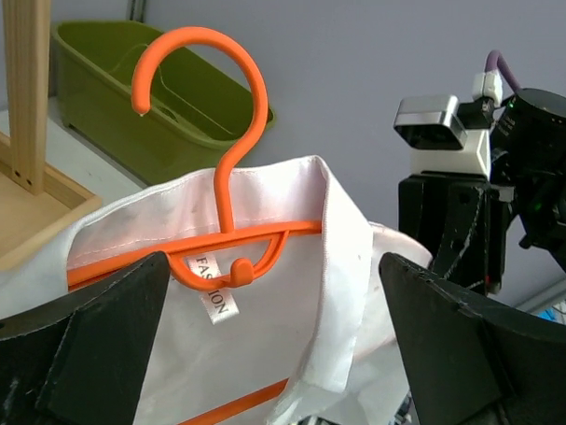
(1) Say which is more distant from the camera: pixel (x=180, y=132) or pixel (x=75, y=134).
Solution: pixel (x=75, y=134)
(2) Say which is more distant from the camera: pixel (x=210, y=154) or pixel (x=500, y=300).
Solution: pixel (x=500, y=300)
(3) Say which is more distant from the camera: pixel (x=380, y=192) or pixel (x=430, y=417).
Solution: pixel (x=380, y=192)
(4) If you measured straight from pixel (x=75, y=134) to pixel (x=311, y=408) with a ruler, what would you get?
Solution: 27.5 inches
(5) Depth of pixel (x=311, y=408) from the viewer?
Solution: 7.5 inches
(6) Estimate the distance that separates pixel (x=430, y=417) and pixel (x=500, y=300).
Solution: 31.1 inches
